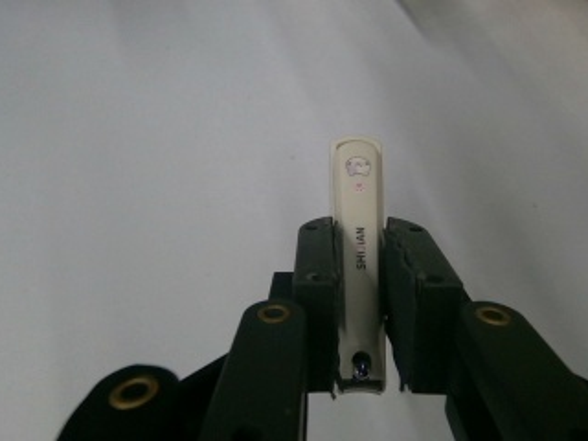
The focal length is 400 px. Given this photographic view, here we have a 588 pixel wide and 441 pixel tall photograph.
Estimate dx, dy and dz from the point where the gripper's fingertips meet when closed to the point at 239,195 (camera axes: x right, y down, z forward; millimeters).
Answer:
(-40, -17, 67)

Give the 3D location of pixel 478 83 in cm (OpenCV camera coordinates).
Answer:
(8.7, -6.4, 18.2)

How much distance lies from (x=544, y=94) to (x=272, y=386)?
0.614 ft

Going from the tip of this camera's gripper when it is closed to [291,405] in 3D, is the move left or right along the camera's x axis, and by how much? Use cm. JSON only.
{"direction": "left", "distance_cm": 1.6}

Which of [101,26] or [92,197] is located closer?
[92,197]

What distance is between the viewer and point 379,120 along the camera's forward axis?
0.597ft

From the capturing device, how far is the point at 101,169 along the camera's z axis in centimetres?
19.4

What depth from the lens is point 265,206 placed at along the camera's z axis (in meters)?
0.175

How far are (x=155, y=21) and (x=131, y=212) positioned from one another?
0.114 metres

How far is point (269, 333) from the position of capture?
0.064 meters

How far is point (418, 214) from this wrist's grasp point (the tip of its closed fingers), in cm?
6.4

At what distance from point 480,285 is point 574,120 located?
0.089 m

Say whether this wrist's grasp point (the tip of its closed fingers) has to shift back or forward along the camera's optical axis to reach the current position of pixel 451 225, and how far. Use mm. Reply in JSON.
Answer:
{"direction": "forward", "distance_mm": 48}

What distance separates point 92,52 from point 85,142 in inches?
2.28

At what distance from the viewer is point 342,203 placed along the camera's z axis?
3.54 inches

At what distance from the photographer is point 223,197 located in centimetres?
17.9

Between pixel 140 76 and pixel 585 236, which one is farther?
pixel 140 76

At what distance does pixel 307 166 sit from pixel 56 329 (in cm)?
12.4

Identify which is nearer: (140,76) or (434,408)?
(434,408)

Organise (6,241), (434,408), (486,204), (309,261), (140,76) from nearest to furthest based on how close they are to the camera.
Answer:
(309,261) → (434,408) → (486,204) → (6,241) → (140,76)

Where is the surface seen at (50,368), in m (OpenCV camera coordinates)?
(-0.096, 0.058, 0.163)

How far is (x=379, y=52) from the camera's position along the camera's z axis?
0.196 metres

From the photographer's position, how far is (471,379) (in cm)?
6.3

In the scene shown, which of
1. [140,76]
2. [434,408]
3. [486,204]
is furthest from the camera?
[140,76]

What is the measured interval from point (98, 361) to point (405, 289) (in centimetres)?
13.6

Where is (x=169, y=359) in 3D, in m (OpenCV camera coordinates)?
(-0.048, 0.054, 0.157)

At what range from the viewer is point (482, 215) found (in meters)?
0.159
